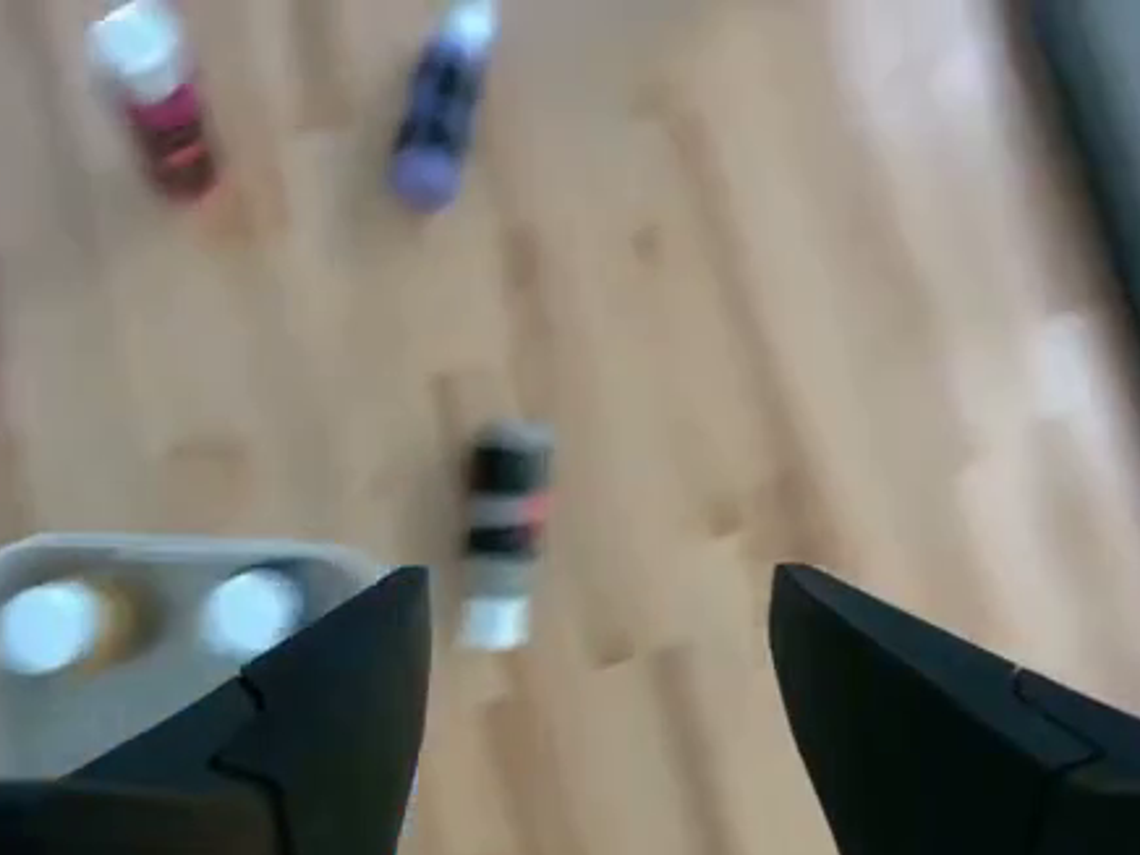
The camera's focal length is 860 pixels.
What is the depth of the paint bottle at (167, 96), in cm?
31.8
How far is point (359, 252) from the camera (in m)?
0.408
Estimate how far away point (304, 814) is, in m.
0.064
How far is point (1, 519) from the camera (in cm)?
35.7
